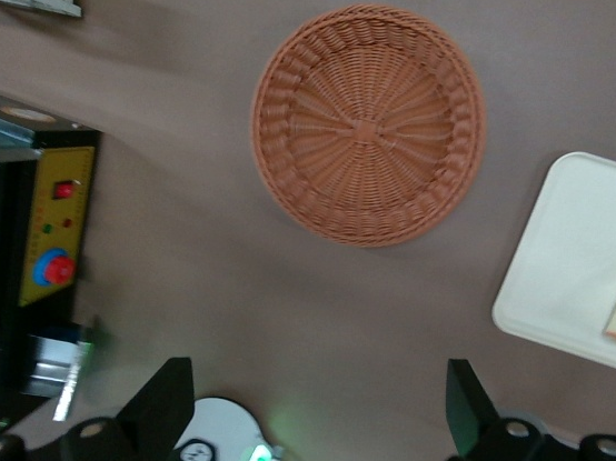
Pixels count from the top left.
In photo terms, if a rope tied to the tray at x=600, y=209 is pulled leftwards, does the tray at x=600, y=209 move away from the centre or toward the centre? toward the centre
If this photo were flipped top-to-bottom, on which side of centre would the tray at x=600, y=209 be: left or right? right
